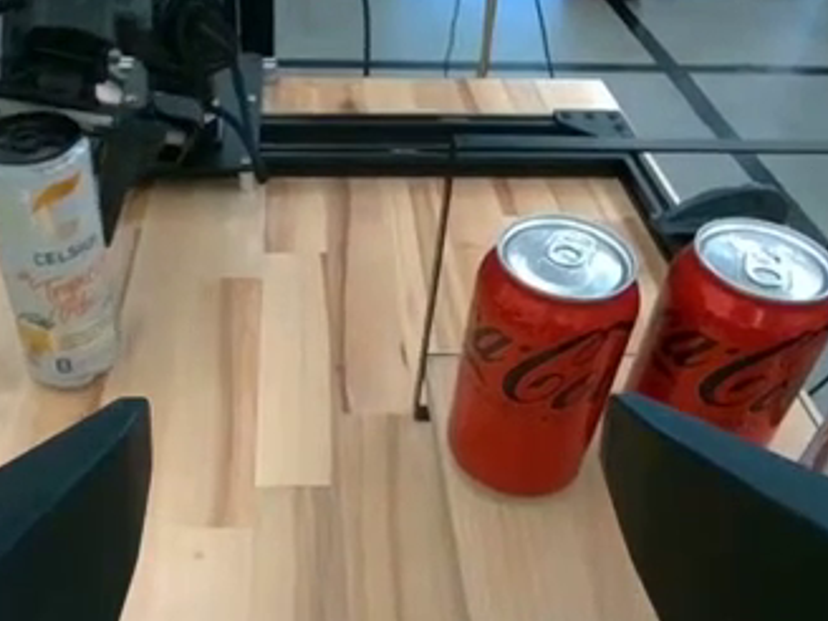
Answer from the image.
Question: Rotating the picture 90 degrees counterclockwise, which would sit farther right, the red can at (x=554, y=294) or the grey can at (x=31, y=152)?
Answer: the red can

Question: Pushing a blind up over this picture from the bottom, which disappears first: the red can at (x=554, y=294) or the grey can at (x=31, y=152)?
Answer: the red can

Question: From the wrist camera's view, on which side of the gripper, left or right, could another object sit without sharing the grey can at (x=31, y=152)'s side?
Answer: right

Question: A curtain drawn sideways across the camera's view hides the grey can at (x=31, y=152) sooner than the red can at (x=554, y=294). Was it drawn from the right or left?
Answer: left

